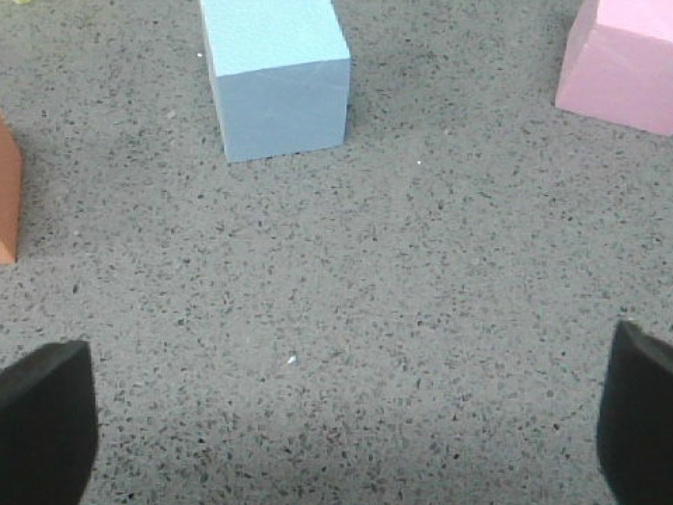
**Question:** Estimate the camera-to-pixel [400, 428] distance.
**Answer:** Roughly 278 mm.

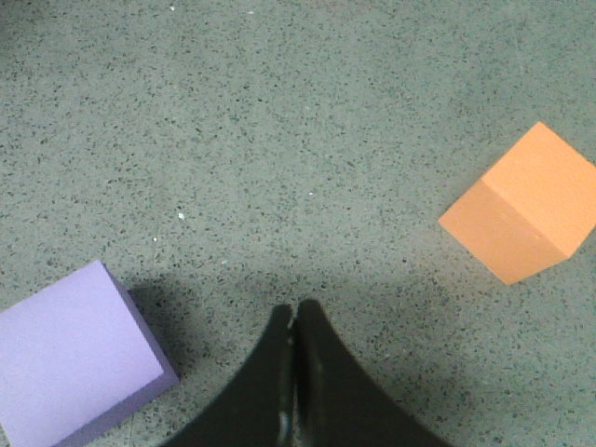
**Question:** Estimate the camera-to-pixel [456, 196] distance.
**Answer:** Roughly 315 mm.

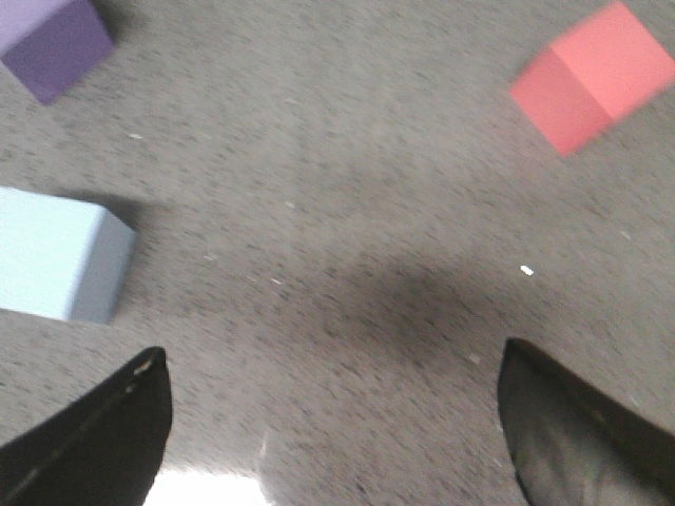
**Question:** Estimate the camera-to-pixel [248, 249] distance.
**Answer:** Roughly 328 mm.

